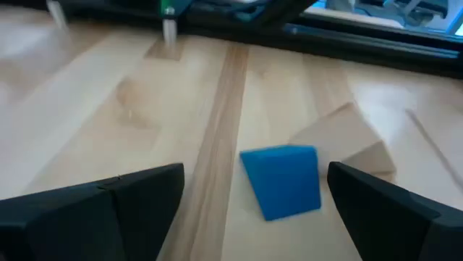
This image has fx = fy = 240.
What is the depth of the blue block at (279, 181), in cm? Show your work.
Actual size ≈ 3.2 cm
Opposite edges: (251, 186), (319, 176)
Size in pixels = √((319 − 251)² + (186 − 176)²) = 69 px
Depth = focal length × actual size / size in pixels = 240 × 3.2 / 69 = 11.1 cm
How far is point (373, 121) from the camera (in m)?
0.16
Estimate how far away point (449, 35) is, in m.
0.26
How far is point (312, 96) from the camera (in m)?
0.17
